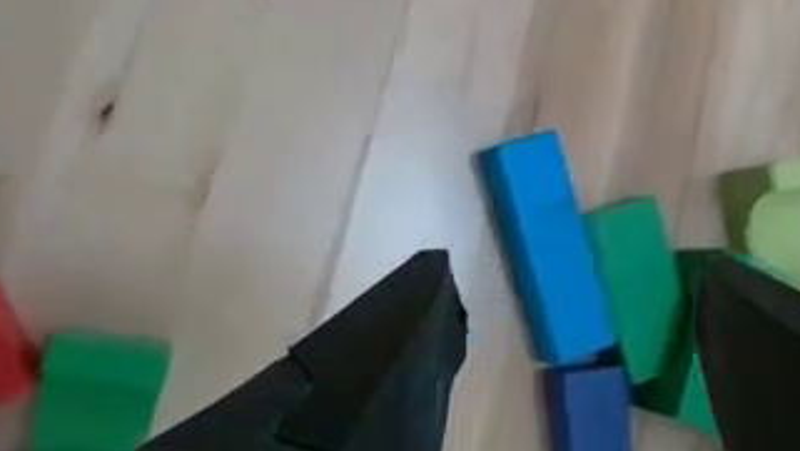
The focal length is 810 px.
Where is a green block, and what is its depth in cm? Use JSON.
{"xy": [103, 370], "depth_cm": 20.2}
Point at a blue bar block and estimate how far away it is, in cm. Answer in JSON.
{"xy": [524, 170], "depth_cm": 26.8}
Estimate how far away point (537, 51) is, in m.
0.291
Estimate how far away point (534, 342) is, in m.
0.276
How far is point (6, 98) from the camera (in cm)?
22.5
